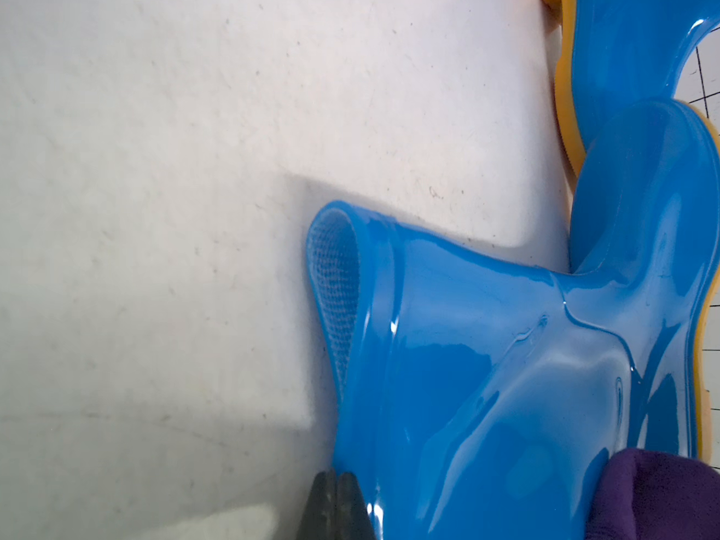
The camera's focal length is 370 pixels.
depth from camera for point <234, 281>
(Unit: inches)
3.2 in from the camera.
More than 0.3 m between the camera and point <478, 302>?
No.
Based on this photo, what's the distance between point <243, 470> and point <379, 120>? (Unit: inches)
Just about 4.3 in.
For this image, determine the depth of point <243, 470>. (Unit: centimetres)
It's 7.9 cm away.
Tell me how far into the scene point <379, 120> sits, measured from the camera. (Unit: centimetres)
13.2 cm.
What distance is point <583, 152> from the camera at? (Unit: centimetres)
Depth: 31.4 cm.
